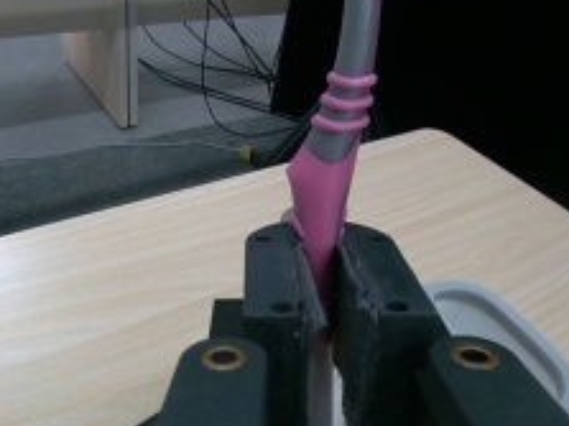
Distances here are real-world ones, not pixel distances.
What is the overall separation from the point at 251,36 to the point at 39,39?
2.794 feet

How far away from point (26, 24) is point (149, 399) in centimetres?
138.0

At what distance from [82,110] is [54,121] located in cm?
10.5

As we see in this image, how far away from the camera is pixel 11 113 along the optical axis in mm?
1716

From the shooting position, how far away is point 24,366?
1.044ft

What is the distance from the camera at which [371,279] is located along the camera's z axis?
86mm

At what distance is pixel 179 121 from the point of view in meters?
1.790

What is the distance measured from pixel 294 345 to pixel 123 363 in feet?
0.933

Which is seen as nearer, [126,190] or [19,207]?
[19,207]

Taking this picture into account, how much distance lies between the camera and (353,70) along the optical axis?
0.091 meters

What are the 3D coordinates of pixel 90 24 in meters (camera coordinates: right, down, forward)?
(-0.531, -0.516, 1.505)

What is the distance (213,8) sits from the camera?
5.471ft

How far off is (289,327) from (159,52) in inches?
84.96

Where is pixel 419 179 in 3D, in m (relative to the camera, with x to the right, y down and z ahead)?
(0.132, -0.032, 0.548)

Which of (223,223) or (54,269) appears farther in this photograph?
(223,223)

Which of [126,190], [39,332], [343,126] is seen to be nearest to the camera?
[343,126]

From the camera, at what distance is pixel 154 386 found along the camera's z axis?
32.2 centimetres

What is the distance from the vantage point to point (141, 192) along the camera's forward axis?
4.959ft

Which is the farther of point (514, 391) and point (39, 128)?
point (39, 128)

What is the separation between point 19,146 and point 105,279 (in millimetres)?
1387

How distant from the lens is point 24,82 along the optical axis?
6.143 feet

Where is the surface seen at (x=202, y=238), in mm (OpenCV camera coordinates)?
(-64, 20, 434)

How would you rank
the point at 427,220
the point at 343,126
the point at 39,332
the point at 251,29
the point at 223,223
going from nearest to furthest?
the point at 343,126 → the point at 39,332 → the point at 223,223 → the point at 427,220 → the point at 251,29
